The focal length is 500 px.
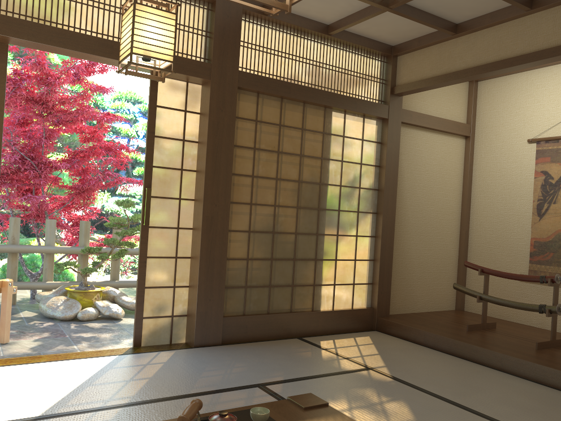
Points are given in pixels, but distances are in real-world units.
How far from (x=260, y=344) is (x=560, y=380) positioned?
232cm

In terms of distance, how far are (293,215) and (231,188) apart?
2.32 ft

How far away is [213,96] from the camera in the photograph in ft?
13.8

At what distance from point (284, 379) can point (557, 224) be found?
3.42m

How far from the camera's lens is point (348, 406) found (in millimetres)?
3048

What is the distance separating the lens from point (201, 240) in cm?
417

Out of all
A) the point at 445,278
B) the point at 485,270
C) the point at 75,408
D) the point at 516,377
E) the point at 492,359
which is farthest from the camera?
the point at 445,278

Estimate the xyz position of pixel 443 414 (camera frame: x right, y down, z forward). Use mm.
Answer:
(979, 1227, 3018)

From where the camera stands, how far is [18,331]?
15.5 feet

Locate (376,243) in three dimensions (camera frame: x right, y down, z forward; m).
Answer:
(1.02, 0.35, 5.33)

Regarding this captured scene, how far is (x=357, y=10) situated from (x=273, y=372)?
315cm

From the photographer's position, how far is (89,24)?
3.73m

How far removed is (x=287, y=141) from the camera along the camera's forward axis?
471 centimetres

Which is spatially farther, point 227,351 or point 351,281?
point 351,281

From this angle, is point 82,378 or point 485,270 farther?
point 485,270

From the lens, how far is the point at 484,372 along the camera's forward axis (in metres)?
3.95

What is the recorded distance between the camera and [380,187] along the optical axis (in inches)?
209

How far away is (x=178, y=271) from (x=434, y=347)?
2435 mm

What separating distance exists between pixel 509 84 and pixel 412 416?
423 cm

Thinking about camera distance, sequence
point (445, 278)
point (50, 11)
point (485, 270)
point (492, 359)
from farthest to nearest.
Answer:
point (445, 278) > point (485, 270) > point (492, 359) > point (50, 11)

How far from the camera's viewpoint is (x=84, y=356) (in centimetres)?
375

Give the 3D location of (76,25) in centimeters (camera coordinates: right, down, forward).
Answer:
(-150, -136, 369)

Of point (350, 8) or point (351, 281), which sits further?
point (351, 281)
